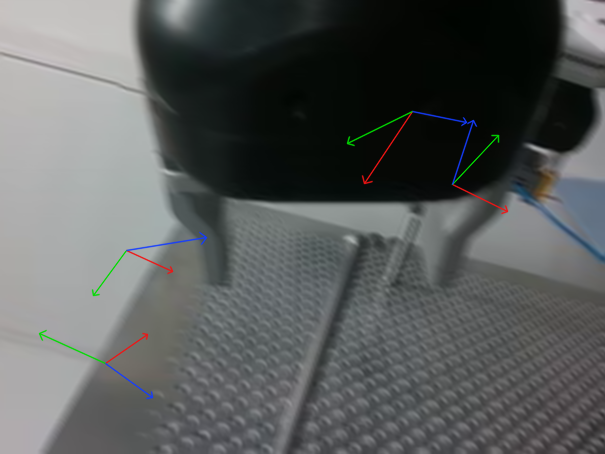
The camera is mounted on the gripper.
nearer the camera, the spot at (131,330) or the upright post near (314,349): the upright post near (314,349)
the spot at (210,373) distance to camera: 41 cm
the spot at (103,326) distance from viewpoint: 138 cm
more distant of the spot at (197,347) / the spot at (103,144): the spot at (103,144)
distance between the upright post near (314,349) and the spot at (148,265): 107 cm
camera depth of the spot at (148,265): 132 cm
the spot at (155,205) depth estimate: 126 cm
